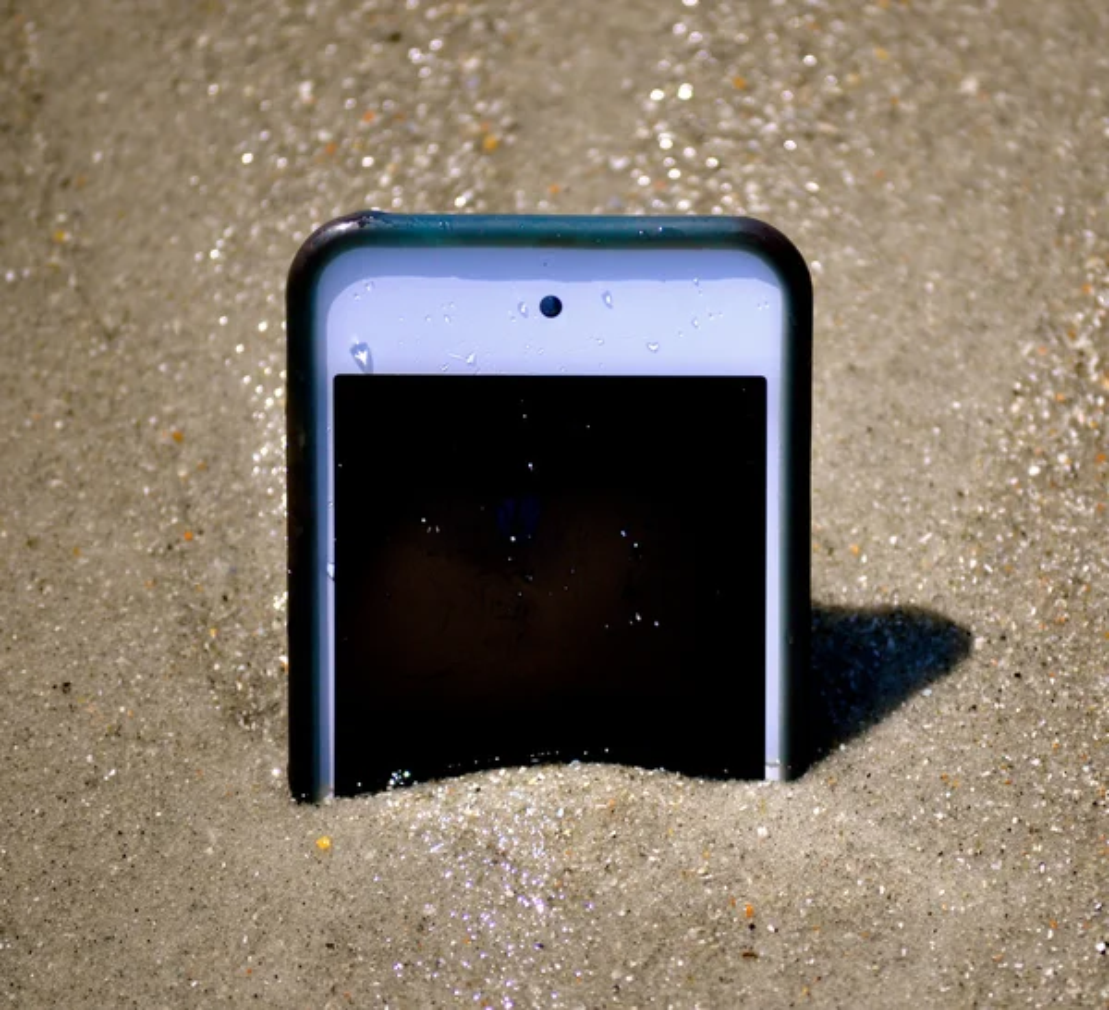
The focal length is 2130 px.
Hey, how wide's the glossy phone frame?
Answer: About 2.4 in.
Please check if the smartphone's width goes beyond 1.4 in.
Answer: yes
